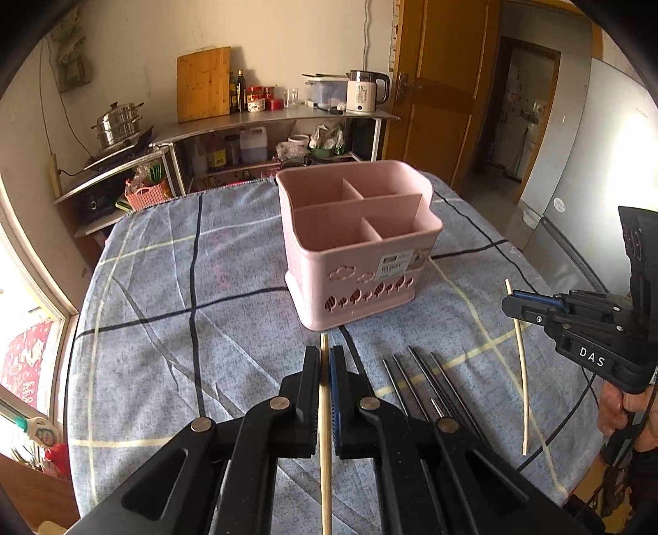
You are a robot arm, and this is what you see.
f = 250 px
Q1. How far from the camera would you say the spot at (454, 351) is in mm?
A1. 255 millimeters.

Q2. how far is it the spot at (244, 363) to the spot at (270, 134)
Measure in mm.
A2. 1494 millimeters.

Q3. If you measured from the camera, would the spot at (244, 363) or the spot at (270, 134) be closer?
A3. The spot at (244, 363).

Q4. camera to the spot at (315, 337) distance pls
Measure in mm.
A4. 263 millimeters.

Q5. Compare the spot at (298, 388) with the spot at (415, 85): which one is closer to the camera?
A5. The spot at (298, 388).

Q6. please estimate depth for the spot at (523, 298)
Measure in mm.
A6. 157 millimeters.

